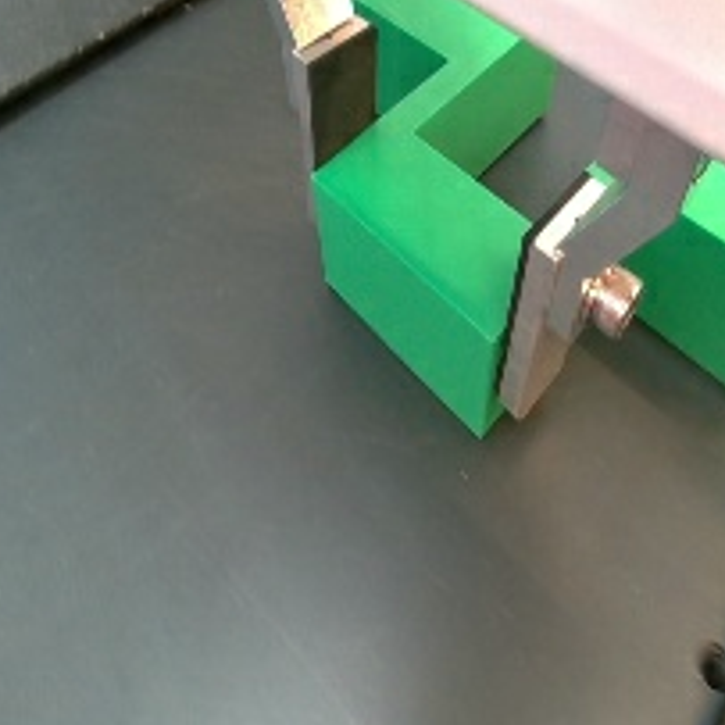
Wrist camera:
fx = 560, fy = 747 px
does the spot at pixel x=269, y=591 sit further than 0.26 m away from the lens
no
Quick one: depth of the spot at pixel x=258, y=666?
11.9 cm
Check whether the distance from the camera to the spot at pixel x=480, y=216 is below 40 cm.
yes
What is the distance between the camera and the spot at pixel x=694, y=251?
14.5 cm
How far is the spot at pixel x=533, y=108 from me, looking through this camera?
19.8 cm
